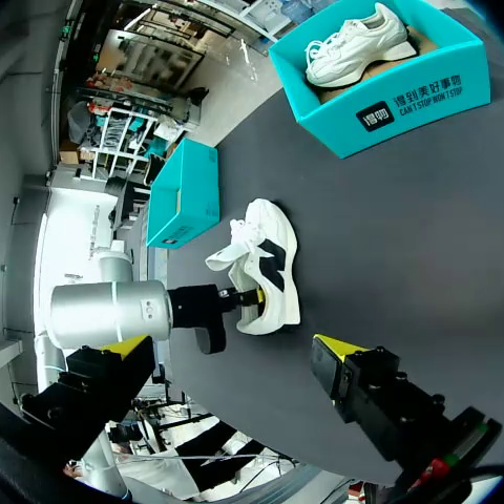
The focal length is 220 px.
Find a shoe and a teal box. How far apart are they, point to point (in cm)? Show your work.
Shoe: at (260, 252), depth ≈ 41.2 cm
Teal box: at (186, 189), depth ≈ 63.0 cm
Offset in the image plane ≈ 27.5 cm
Depth offset = 63.0 - 41.2 = 21.8 cm
Distance = √(offset in the image plane² + depth offset²) = √(27.5² + 21.8²) = 35.1 cm
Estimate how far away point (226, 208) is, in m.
0.665
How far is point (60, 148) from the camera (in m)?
3.089
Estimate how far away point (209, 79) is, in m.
2.881
